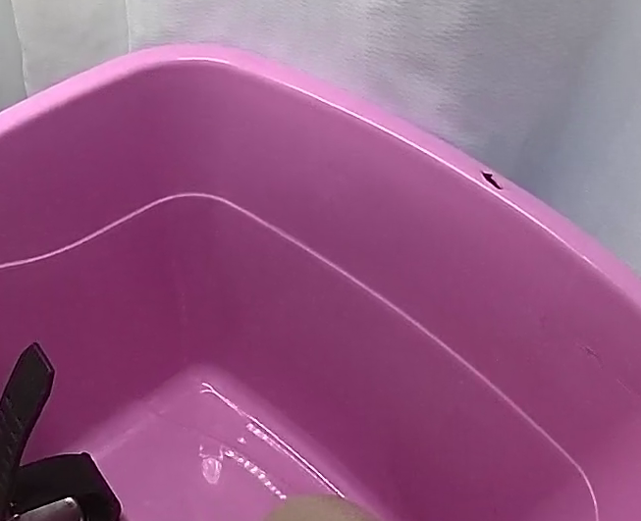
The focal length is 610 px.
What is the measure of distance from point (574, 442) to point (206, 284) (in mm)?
177

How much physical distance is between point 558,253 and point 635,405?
50 millimetres

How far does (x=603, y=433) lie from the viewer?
6.95 inches

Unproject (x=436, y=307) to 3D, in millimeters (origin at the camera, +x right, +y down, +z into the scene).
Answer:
(41, 15, 210)

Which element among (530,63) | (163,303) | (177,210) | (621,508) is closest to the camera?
(621,508)

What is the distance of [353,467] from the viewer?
28.4 centimetres

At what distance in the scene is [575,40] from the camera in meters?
0.18

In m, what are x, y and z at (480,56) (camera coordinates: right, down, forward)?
(0.051, -0.064, 0.176)

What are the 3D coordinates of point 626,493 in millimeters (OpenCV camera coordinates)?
(100, 62, 162)

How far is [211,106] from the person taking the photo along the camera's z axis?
228mm

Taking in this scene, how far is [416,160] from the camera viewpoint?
19.2 cm

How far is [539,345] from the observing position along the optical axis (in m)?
0.19

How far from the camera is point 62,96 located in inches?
7.67

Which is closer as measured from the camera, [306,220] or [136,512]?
[306,220]

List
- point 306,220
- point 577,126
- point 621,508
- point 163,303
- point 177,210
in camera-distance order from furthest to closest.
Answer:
point 163,303, point 177,210, point 306,220, point 577,126, point 621,508

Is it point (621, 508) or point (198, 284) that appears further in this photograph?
point (198, 284)

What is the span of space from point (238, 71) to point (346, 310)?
10.1 centimetres

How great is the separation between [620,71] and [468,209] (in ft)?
0.26

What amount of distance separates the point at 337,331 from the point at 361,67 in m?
0.11

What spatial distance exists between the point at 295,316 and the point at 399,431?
66 mm

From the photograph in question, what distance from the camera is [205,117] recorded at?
0.23 metres

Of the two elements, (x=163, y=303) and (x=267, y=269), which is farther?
(x=163, y=303)

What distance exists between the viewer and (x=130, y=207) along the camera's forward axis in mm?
241
